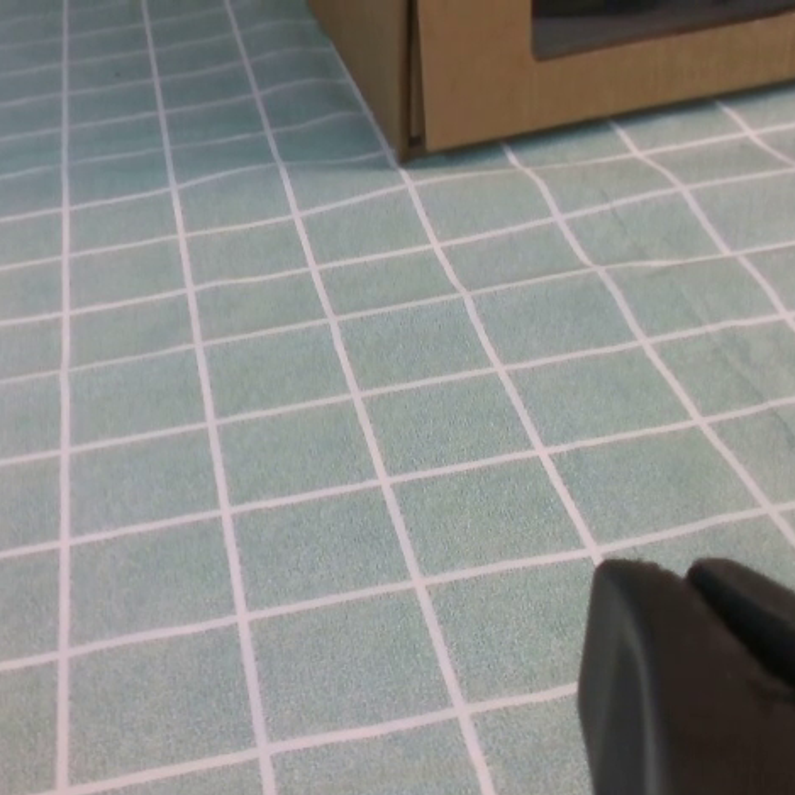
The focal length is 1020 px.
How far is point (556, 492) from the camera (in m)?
0.29
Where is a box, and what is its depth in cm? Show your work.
Position in the image: (448, 72)
Edges: (355, 79), (792, 79)
Size in pixels = 792 - 355 = 437 px
Real size ≈ 18.7 cm
Depth = focal length · real size / size in pixels = 1020 · 18.7 / 437 = 43.6 cm
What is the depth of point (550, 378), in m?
0.33
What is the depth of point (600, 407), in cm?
31.4
